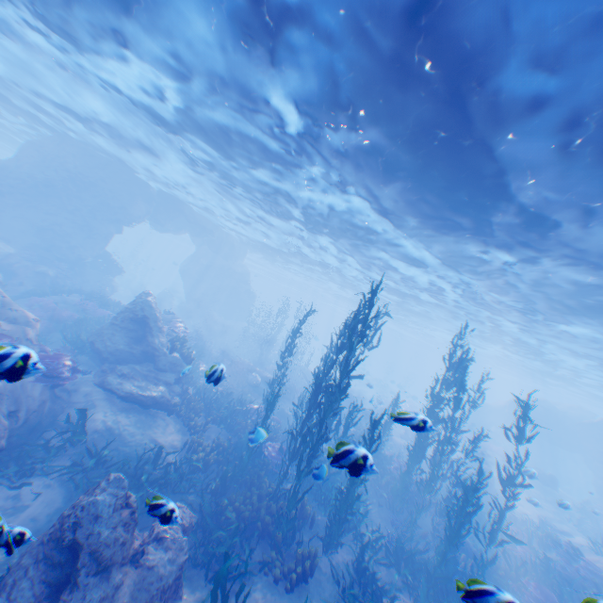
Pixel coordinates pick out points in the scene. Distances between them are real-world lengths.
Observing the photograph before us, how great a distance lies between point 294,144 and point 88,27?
767 cm

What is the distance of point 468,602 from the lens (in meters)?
2.86

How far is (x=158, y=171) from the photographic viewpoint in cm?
2323

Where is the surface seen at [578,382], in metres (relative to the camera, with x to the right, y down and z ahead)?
(32.56, 9.49, 35.50)

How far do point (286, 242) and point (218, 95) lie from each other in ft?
58.4

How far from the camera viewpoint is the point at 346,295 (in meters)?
45.9

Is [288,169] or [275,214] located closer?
[288,169]

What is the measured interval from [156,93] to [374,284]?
75.5 ft

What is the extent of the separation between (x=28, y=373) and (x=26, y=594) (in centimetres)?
469

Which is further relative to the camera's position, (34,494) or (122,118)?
(122,118)

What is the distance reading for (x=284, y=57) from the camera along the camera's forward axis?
790 cm

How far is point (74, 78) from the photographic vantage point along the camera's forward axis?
14016 mm

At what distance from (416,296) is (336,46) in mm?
23326

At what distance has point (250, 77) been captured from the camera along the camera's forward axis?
916cm

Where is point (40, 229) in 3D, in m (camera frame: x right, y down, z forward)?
(-20.83, -5.74, 24.02)

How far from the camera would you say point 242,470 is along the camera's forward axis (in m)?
10.8

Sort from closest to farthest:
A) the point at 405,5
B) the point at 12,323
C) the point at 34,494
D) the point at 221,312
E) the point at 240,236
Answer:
the point at 405,5
the point at 34,494
the point at 12,323
the point at 240,236
the point at 221,312

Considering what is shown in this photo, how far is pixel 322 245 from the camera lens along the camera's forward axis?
24.1 meters

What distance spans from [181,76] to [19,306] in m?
10.9

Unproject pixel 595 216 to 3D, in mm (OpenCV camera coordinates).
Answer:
(8560, -2479, 8766)

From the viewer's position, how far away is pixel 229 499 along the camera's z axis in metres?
9.94

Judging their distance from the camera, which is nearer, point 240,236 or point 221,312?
point 240,236

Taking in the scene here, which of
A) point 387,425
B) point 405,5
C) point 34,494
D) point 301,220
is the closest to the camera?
point 405,5
